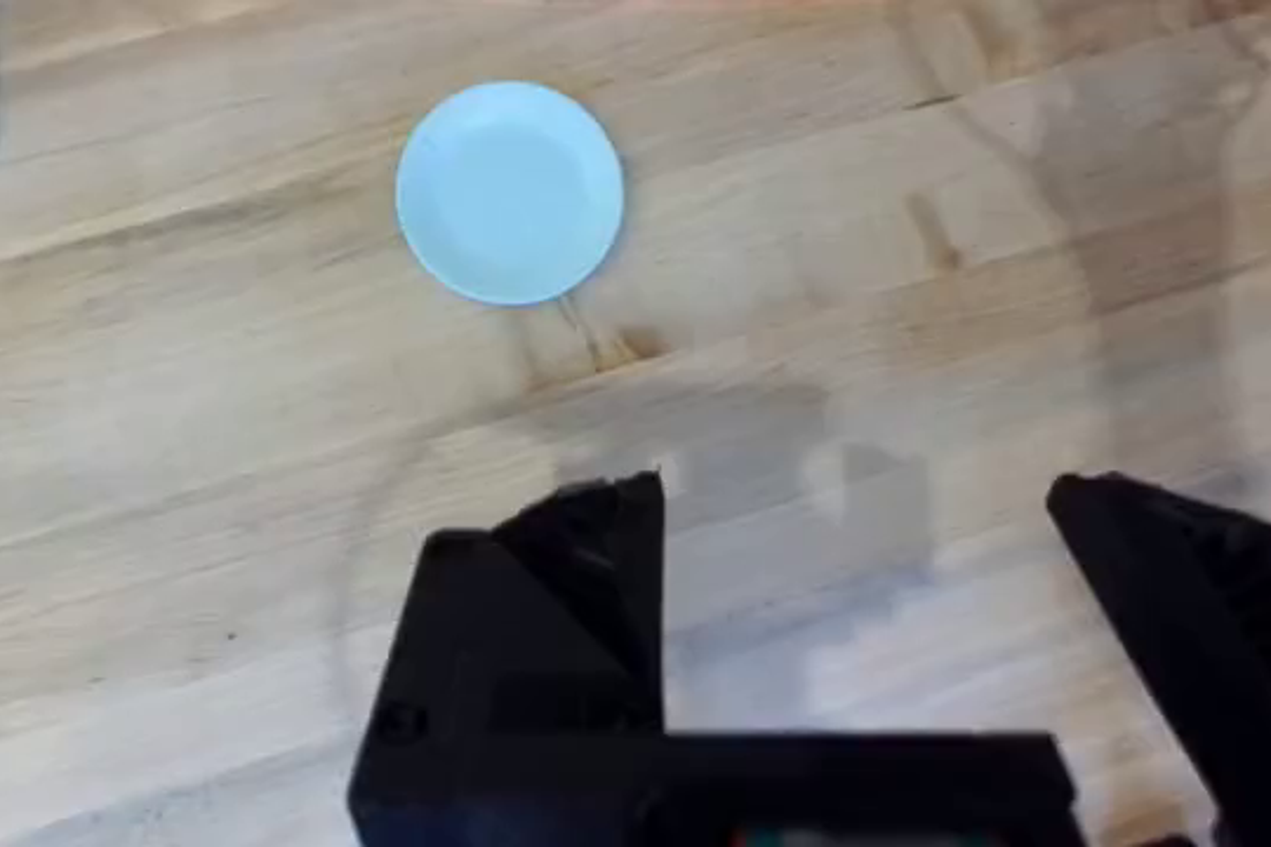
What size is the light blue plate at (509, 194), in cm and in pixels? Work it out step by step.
Actual size ≈ 11.4 cm
Edges: (396, 194), (622, 194)
Size in the image = 622 − 396 = 226 px
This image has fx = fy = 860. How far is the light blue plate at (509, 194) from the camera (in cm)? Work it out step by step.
Depth = focal length × actual size ÷ size in the image = 860 × 11.4 ÷ 226 = 43.4 cm
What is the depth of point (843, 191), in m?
0.454
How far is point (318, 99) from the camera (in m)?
0.441
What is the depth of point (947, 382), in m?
0.453
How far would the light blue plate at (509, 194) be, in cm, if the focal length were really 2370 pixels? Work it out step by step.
Depth = focal length × actual size ÷ size in the image = 2370 × 11.4 ÷ 226 = 119.5 cm
